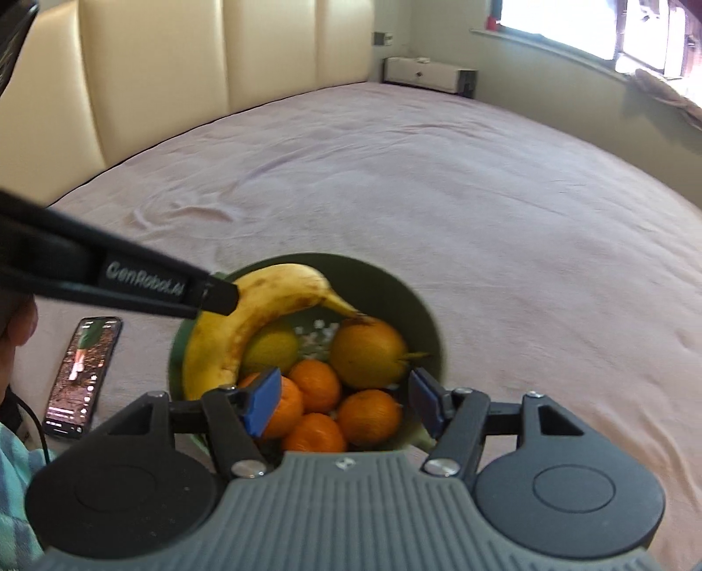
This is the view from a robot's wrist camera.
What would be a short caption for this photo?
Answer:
Gripper over a fruit bowl on a bed
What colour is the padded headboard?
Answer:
Cream
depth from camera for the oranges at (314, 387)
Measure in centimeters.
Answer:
24.0
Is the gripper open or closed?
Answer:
The gripper is open, with a wide gap between its two fingers.
